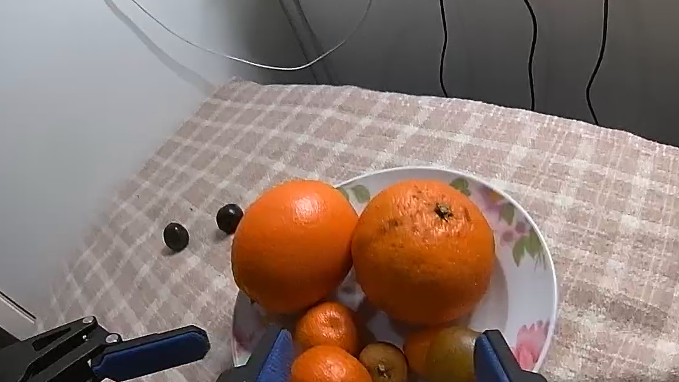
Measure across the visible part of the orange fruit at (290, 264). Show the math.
True span ~ 7.0 cm
Edge pixels: (284, 313), (301, 179)
Apparent span = sqrt((301 - 284)**2 + (313 - 179)**2) = 135 px
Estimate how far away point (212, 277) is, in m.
0.282
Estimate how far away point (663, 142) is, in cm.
33.9
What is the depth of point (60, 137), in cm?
34.8
